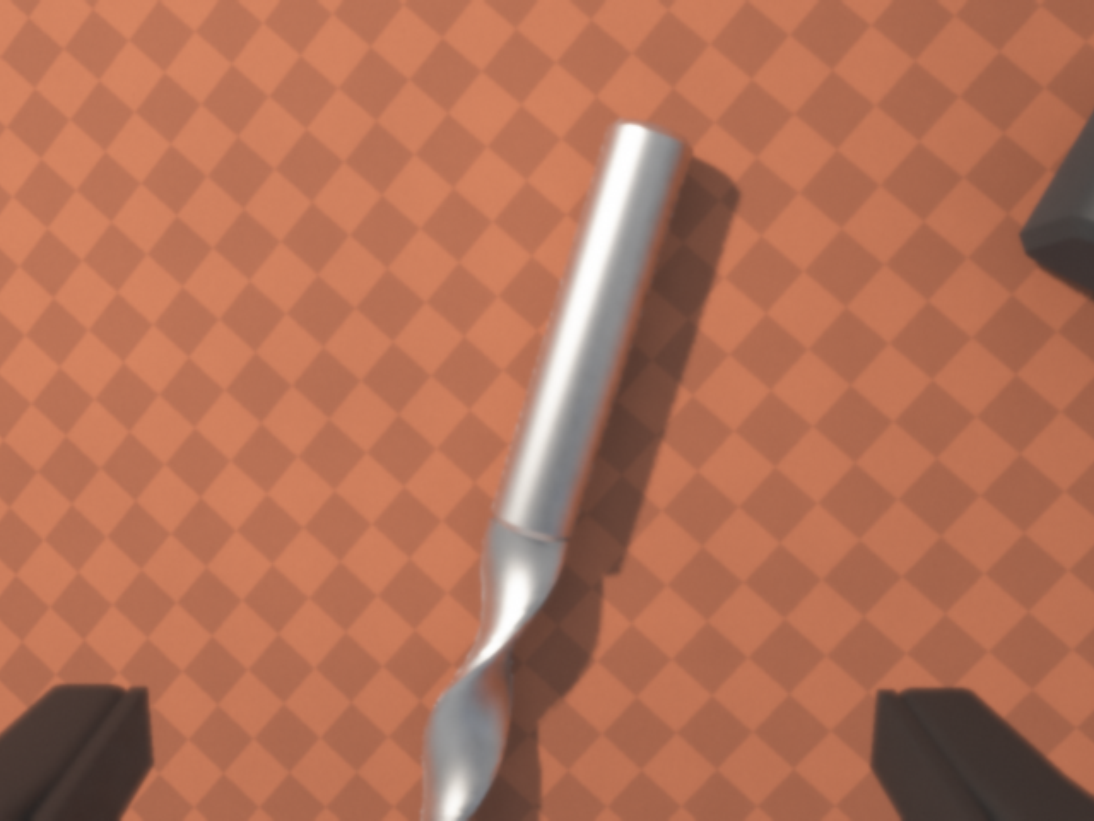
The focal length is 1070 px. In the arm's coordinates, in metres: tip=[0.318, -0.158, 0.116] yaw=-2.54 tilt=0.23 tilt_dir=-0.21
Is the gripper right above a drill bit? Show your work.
Drill bit: at (554, 447)
Going straight down, the gripper lands at: (558, 627)
Error right in the picture ≈ 0.001 m
Error up in the picture ≈ 0.030 m
Picture right, in the arm's axes = (cos(yaw), sin(yaw)) = (cos(-2.54), sin(-2.54)) = (-0.824, -0.566)
Picture up, in the arm's axes = (-sin(yaw), cos(yaw)) = (0.566, -0.824)
Move = error right · picture right + error up · picture up = 0.001 · (-0.824, -0.566) + 0.030 · (0.566, -0.824) = (0.016, -0.025) m
Target = tip + move = (0.318, -0.158) + (0.016, -0.025) = (0.334, -0.183) m
Distance to move = √(0.016² + (-0.025)²) = 0.030 m
Lined up (within 0.02 m)? 0.030 ≥ 0.02, so no
